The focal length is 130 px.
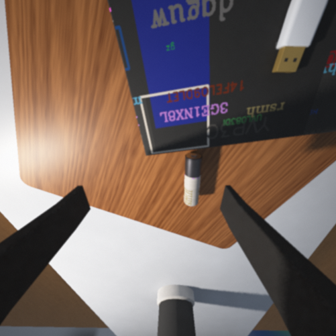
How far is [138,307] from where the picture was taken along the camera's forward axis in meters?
0.40

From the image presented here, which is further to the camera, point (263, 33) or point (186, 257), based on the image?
point (186, 257)

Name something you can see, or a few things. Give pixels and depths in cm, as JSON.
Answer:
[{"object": "USB stick", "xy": [301, 25], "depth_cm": 6.6}, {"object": "box", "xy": [229, 58], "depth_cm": 8.0}, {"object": "battery", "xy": [192, 178], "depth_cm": 14.1}]

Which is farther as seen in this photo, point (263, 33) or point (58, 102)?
point (58, 102)

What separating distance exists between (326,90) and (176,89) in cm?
10.4

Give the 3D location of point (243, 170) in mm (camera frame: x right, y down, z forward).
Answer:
(92, 2, 156)

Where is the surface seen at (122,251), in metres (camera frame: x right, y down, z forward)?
(-0.087, 0.158, 0.255)

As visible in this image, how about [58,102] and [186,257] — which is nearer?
[58,102]

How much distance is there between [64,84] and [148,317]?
2.112 feet

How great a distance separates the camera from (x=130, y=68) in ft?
0.27

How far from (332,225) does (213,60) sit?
0.30 metres

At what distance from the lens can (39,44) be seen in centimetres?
10.0

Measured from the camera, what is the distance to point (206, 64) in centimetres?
8.1

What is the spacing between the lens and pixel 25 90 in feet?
0.39

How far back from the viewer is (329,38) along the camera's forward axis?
0.07 meters

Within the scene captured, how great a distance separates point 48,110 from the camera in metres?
0.13

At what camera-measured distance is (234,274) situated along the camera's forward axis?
290mm

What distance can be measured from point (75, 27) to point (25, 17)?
1.48 inches
